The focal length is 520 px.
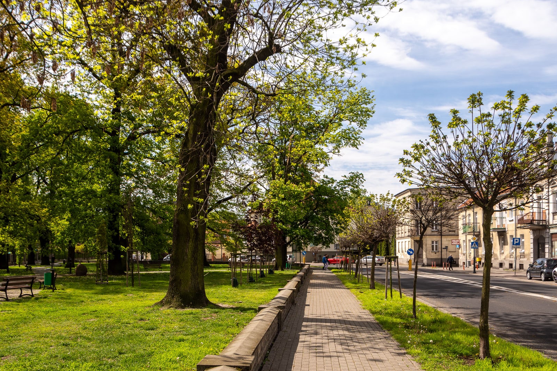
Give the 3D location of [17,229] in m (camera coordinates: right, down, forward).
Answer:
(-15.21, 2.56, 29.78)

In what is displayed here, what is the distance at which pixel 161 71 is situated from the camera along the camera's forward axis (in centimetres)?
1240

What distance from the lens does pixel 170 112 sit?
1503 centimetres

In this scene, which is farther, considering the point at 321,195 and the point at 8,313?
the point at 321,195

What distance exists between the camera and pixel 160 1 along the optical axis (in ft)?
22.2

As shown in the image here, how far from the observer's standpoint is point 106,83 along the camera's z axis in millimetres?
19637

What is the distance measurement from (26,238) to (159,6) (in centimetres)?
3050

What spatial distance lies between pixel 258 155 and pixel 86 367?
10.5m

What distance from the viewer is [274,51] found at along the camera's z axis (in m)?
11.7

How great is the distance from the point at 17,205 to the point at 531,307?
80.1 ft

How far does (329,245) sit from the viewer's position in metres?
38.3

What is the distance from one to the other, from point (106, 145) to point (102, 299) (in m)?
13.2

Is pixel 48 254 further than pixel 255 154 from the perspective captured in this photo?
Yes

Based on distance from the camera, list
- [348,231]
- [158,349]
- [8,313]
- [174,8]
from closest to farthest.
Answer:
1. [174,8]
2. [158,349]
3. [8,313]
4. [348,231]

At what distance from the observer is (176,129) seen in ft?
51.5

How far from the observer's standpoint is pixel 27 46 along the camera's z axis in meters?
5.24

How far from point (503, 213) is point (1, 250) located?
5153 centimetres

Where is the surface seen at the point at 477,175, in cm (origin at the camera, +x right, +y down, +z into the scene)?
(316, -16, 829)

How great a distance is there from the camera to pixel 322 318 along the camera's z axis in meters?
13.5

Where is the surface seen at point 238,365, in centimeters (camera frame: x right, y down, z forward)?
(-45, 200, 580)

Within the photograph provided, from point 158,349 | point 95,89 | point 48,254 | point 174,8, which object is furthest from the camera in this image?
point 48,254

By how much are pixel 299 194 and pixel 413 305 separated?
15.3m

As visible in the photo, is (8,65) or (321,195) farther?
(321,195)
